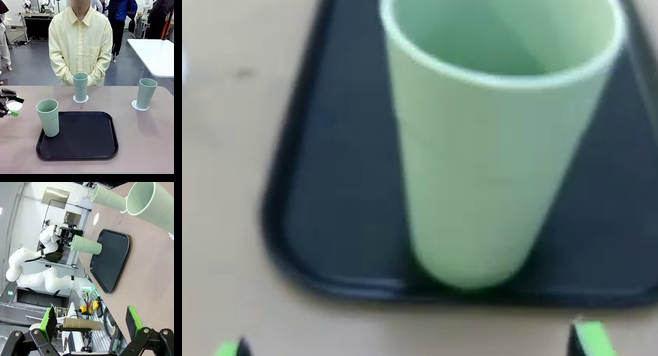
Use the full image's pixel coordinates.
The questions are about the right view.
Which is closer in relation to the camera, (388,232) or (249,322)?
(249,322)

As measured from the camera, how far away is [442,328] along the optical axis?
0.29 m

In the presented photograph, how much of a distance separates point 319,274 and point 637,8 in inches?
13.05

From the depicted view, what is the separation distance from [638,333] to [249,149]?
263 millimetres

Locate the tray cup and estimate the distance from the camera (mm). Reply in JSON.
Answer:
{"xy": [496, 121], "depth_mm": 183}

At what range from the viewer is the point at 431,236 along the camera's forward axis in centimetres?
26.9

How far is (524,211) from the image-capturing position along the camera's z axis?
238 millimetres

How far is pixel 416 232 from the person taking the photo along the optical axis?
28.8 centimetres

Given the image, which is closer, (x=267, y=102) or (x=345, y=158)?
(x=345, y=158)

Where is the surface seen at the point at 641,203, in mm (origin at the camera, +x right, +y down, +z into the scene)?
(138, 17, 338)

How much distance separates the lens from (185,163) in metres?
0.35

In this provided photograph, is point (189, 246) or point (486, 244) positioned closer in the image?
point (486, 244)

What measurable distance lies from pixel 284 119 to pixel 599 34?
0.705ft

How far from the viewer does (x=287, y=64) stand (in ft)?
1.34

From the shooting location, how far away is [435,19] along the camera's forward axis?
232 millimetres

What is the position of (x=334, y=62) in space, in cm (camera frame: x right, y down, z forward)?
(-6.2, -8.4, 40.8)

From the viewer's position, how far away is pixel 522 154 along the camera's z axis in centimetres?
19.9

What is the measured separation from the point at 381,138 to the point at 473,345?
0.484ft
